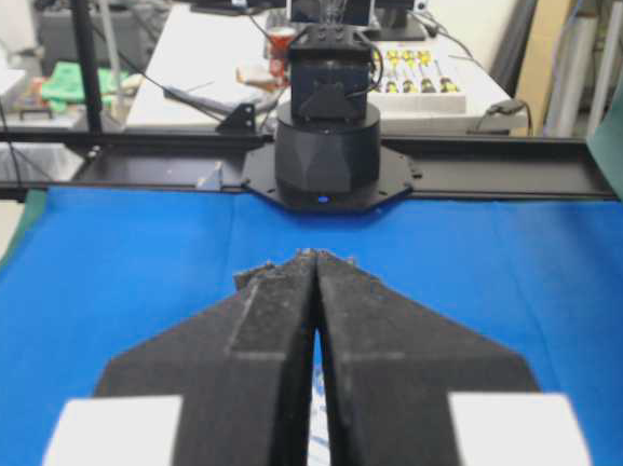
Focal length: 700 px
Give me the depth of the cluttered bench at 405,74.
About 124.3 centimeters
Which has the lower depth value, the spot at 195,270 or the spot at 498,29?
The spot at 195,270
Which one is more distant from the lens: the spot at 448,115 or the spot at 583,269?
The spot at 448,115
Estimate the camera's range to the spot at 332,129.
About 73.5 centimeters
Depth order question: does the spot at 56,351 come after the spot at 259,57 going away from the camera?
No
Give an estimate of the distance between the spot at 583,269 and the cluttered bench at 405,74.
About 65.6 centimeters
